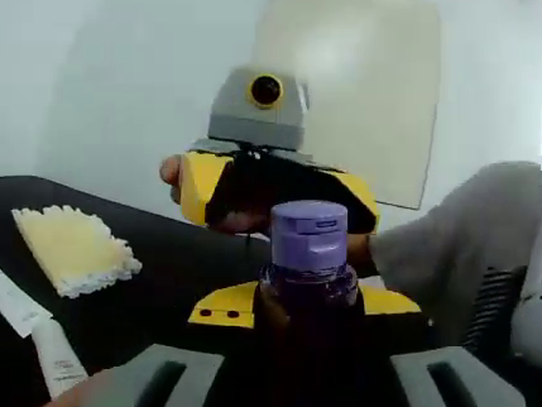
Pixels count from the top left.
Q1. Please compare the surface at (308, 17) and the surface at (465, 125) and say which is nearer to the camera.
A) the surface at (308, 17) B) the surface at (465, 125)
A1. A

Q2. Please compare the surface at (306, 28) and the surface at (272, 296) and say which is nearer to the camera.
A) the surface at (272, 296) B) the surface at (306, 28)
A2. A

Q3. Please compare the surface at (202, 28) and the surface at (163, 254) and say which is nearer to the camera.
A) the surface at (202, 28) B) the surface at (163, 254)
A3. B

